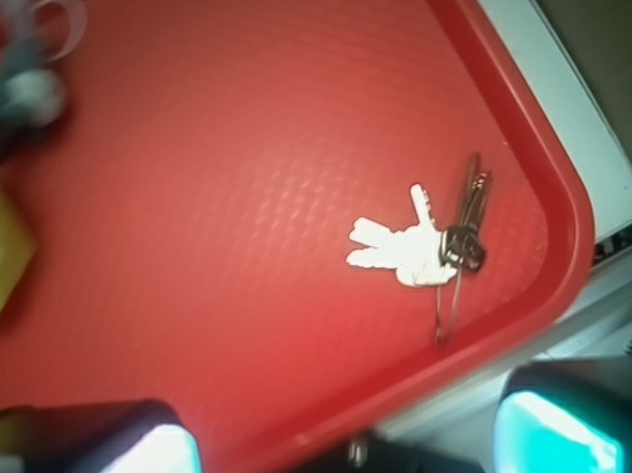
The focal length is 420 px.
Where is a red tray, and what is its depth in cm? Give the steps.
Location: (260, 109)
Opposite edges: (37, 234), (592, 234)
Span in the image = 592 - 37 = 555 px
Actual span ~ 28.9 cm
Distance from the camera = focal length * actual span / span in the image = 420 * 28.9 / 555 = 21.9 cm
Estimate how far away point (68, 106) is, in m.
0.221
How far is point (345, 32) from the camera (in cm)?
22.2
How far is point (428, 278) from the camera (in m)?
0.208
